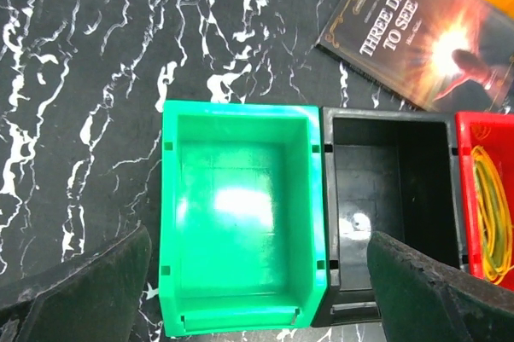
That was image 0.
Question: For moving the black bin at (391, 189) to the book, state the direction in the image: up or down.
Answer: up

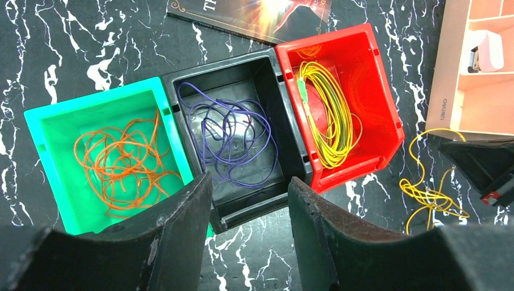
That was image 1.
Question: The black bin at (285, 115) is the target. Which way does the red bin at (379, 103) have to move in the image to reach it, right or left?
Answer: left

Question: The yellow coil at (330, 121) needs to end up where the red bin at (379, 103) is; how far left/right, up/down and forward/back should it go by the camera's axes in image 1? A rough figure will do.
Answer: right by 0.04 metres, up by 0.02 metres and back by 0.05 metres

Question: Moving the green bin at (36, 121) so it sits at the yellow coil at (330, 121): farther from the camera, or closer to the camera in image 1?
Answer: farther

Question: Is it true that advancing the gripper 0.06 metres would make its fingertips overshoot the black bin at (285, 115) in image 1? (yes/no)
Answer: no

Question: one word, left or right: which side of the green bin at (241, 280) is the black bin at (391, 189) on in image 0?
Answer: right

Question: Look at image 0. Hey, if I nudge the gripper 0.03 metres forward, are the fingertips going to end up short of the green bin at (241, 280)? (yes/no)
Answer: yes

